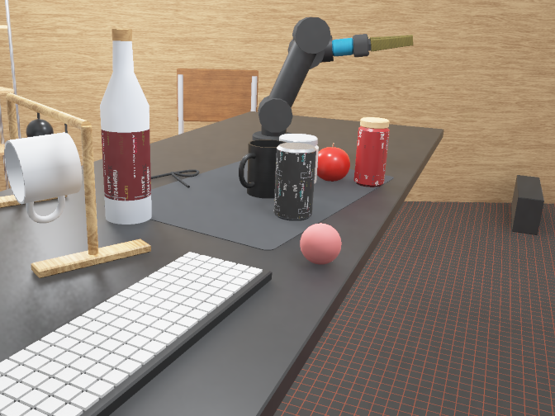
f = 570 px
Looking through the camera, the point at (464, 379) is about 75 inches away.
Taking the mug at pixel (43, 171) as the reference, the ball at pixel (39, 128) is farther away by 4 inches.
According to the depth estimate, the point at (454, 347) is 82 inches from the camera.
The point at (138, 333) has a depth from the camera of 23 inches.
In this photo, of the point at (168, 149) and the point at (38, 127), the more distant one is the point at (168, 149).
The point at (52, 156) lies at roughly 29 inches from the camera.
